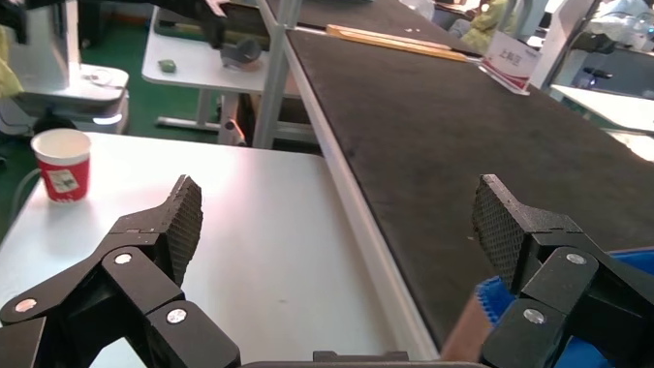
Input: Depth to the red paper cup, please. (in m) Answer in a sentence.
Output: The estimated depth of the red paper cup from the camera is 0.616 m.
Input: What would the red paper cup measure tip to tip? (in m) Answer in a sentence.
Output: The maximum extent of the red paper cup is roughly 0.117 m.
